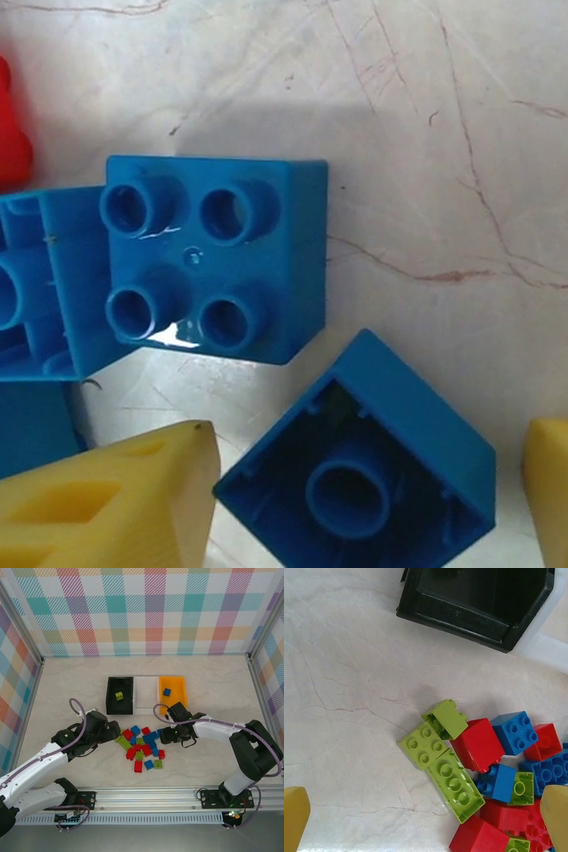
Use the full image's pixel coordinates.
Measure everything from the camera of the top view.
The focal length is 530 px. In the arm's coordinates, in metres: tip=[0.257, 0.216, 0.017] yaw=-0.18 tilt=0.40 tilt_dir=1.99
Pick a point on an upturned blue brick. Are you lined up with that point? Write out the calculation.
Upturned blue brick: at (357, 452)
Spot straight below the gripper: (370, 447)
Gap right in the picture ≈ 0.002 m
Gap up in the picture ≈ 0.007 m
Picture right, in the arm's axes = (cos(yaw), sin(yaw)) = (cos(-0.18), sin(-0.18)) = (0.984, -0.179)
Picture up, in the arm's axes = (-sin(yaw), cos(yaw)) = (0.179, 0.984)
Move = gap right × picture right + gap up × picture up = 0.002 × (0.984, -0.179) + 0.007 × (0.179, 0.984) = (0.003, 0.007) m
Target = tip + move = (0.257, 0.216) + (0.003, 0.007) = (0.260, 0.223) m
Length of the move = √(0.003² + 0.007²) = 0.008 m
Lined up (within 0.02 m)? 0.008 < 0.02, so yes
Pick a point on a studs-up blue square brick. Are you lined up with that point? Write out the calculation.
Studs-up blue square brick: at (214, 259)
Spot straight below the gripper: (370, 447)
Gap right in the picture ≈ -0.021 m
Gap up in the picture ≈ 0.035 m
Picture right, in the arm's axes = (cos(yaw), sin(yaw)) = (cos(-0.18), sin(-0.18)) = (0.984, -0.179)
Picture up, in the arm's axes = (-sin(yaw), cos(yaw)) = (0.179, 0.984)
Move = gap right × picture right + gap up × picture up = -0.021 × (0.984, -0.179) + 0.035 × (0.179, 0.984) = (-0.014, 0.038) m
Target = tip + move = (0.257, 0.216) + (-0.014, 0.038) = (0.243, 0.254) m
Length of the move = √((-0.014)² + 0.038²) = 0.040 m
Lined up (within 0.02 m)? 0.040 ≥ 0.02, so no
